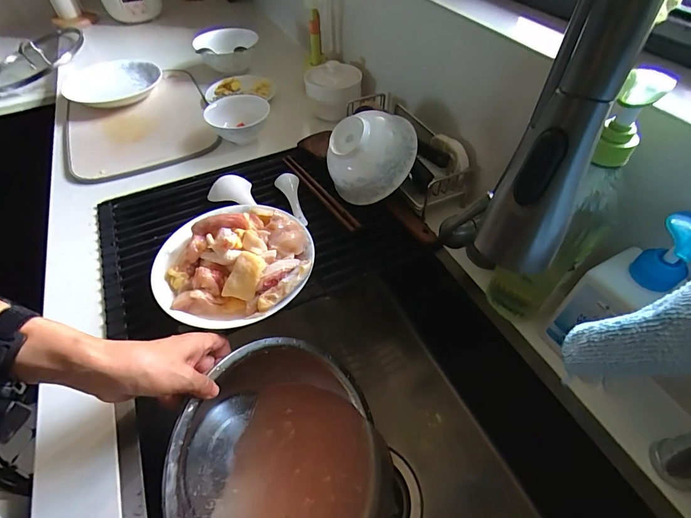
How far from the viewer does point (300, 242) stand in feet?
1.542

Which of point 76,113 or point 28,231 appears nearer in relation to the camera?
point 76,113

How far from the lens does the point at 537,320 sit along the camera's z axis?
1.429 feet

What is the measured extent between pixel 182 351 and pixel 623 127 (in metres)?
0.428

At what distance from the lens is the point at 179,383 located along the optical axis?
1.070ft

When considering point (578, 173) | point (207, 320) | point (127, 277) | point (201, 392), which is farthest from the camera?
point (127, 277)

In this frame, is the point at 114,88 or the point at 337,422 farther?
the point at 114,88

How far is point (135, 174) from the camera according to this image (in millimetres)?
637

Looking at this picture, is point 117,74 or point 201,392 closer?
point 201,392

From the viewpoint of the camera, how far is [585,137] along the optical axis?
0.183 m

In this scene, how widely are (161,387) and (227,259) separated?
16.4 centimetres

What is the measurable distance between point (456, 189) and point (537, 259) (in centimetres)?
36.3

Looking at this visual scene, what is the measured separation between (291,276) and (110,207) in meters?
0.377

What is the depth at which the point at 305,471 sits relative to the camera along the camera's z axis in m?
0.471

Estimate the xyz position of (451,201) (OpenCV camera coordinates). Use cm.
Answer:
(16.4, -8.9, 55.6)

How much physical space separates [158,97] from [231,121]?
28.0 centimetres

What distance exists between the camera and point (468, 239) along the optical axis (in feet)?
1.413

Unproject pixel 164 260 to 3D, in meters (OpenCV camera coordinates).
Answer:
(-0.230, 0.002, 0.457)

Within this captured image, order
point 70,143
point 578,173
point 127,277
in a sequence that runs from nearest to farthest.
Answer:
point 578,173, point 127,277, point 70,143

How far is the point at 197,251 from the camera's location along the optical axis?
0.450 metres

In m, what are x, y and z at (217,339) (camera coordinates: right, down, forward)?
(-0.140, 0.088, 0.393)

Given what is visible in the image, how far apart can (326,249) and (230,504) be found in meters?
0.348

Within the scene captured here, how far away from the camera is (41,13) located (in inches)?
45.83
